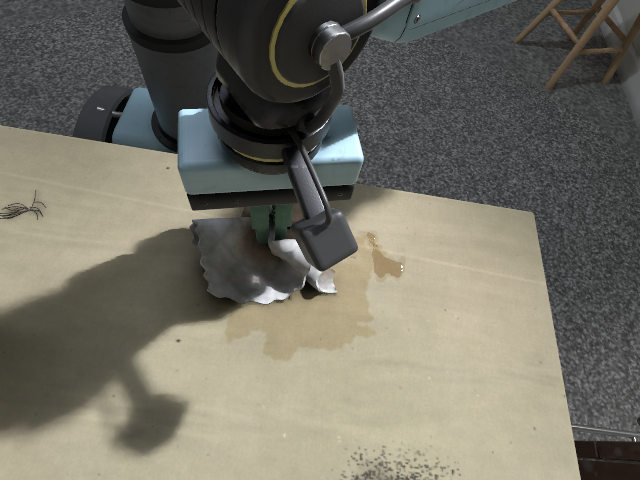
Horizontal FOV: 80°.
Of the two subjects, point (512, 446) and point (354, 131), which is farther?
point (512, 446)

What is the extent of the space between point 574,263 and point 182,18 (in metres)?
1.339

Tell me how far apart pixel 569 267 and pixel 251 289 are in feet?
4.265

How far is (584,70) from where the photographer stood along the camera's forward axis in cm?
177.7

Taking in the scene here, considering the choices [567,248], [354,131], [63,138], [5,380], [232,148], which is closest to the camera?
[232,148]

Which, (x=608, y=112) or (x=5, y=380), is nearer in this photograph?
(x=5, y=380)

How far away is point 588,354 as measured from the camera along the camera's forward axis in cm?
114.3

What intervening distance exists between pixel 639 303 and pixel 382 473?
4.542ft

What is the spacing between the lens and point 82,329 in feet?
0.983

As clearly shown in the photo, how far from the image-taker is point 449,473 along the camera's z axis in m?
0.285

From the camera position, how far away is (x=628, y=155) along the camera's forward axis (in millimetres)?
1553

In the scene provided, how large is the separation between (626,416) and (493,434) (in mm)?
1111

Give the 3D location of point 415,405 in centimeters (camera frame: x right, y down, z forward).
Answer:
(7.6, 13.1, 30.4)

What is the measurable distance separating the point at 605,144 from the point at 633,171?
149mm

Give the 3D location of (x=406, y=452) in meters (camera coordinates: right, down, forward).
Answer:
(0.065, 0.159, 0.287)

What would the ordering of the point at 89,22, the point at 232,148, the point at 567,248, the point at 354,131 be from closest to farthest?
1. the point at 232,148
2. the point at 354,131
3. the point at 567,248
4. the point at 89,22

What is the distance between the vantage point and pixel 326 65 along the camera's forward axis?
147 mm

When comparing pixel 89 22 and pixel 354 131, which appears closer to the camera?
pixel 354 131

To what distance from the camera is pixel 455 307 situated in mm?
346

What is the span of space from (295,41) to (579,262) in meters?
1.456

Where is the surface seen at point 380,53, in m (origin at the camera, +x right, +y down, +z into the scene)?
(0.262, -0.807, 1.656)

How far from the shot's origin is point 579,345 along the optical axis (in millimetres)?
1153

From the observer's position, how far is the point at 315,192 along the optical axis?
19.6cm
